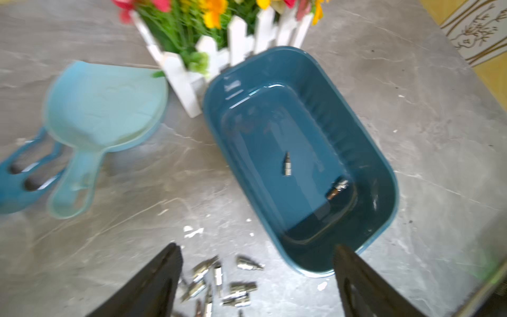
From the tips of the fingers, how far is it to the white planter? Reply in plain English. Estimated at 17.6 centimetres.
To center the gripper on the light blue dustpan located at (104,107), go left or right? Reply in plain English. For the light blue dustpan located at (104,107), it's left.
How deep is the light blue dustpan located at (104,107) relative to the fingertips, in the gripper's pointing direction? Reply in plain English. Something like 19.4 centimetres.
What's the image-vertical offset of the light blue dustpan located at (104,107) from the gripper's line in the wrist camera? Reply in plain English. Moving 2.9 centimetres up aligns it.
